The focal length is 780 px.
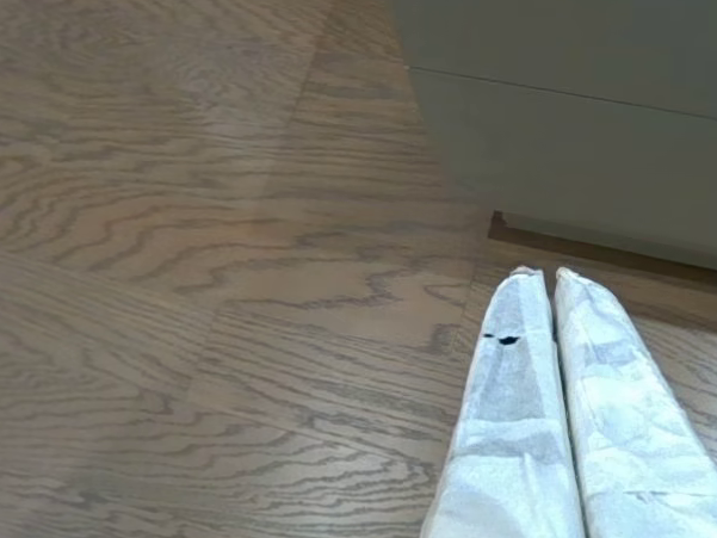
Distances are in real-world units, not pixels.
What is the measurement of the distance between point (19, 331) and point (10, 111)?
343mm

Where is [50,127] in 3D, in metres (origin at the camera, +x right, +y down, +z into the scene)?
(-0.428, -0.198, 1.202)

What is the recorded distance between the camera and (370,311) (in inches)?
38.10

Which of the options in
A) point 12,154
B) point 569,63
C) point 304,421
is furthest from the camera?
point 12,154

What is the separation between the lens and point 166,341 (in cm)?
102.7

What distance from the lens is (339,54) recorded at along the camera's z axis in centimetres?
112.3

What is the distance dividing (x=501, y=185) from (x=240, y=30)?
54.4cm

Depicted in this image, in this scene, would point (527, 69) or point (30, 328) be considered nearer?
point (527, 69)

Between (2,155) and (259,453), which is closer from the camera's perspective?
(259,453)

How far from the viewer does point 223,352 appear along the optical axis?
100.0 centimetres

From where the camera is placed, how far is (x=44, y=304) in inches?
43.13

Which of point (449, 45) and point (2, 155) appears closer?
point (449, 45)

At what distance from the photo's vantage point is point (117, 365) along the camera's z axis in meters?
1.033

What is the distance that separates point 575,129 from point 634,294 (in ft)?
1.029

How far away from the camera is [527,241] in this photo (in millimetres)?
946

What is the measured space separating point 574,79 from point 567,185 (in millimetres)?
186

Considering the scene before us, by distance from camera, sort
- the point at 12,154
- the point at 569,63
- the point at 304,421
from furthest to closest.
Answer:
the point at 12,154 → the point at 304,421 → the point at 569,63

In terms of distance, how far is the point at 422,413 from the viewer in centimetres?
90.4

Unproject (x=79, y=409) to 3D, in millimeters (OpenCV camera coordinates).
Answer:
(-344, 179, 1026)

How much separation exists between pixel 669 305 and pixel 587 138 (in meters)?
0.310

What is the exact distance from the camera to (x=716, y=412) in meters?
0.818

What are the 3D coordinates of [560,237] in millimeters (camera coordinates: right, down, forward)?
(246, -38, 925)

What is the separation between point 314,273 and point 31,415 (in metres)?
0.401
